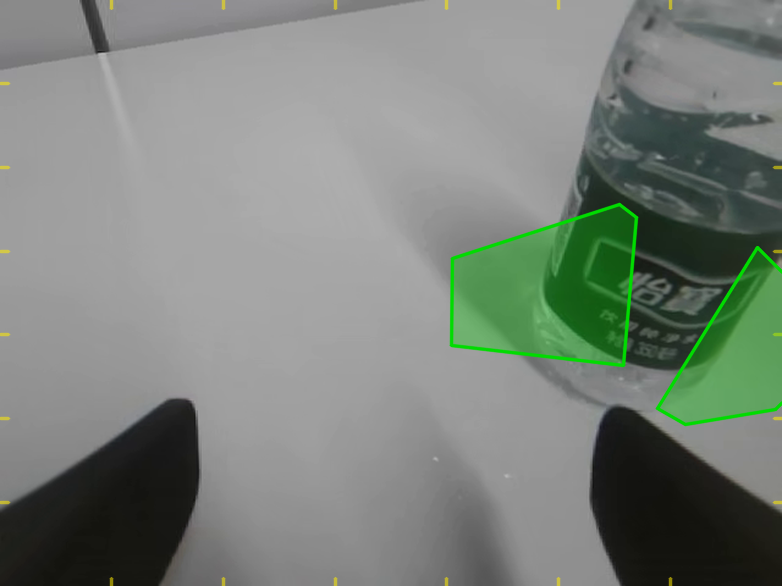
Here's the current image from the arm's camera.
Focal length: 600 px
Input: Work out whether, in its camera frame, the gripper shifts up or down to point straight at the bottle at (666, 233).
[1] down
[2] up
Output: 2
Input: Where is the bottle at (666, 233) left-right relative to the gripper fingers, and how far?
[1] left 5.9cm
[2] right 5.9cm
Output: 2
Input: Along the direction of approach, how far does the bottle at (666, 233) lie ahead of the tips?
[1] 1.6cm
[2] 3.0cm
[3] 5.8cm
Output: 2
